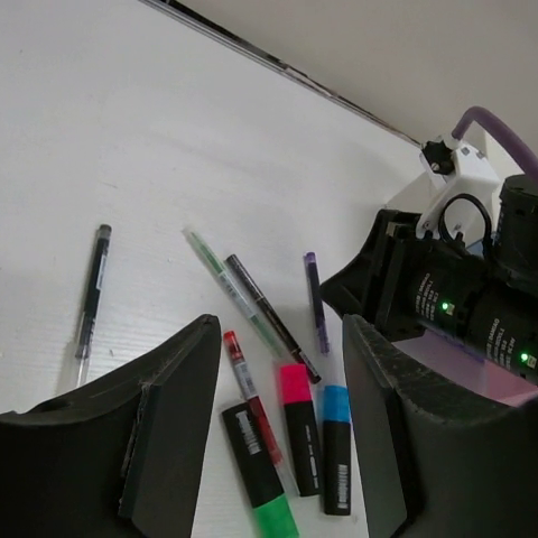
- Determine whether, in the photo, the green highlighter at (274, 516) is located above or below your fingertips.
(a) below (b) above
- a
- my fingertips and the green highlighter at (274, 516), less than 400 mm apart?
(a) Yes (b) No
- a
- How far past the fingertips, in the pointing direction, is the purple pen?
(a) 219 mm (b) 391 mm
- a
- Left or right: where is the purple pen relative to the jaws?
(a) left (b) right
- b
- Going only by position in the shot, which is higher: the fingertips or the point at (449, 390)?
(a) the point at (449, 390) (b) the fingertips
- b
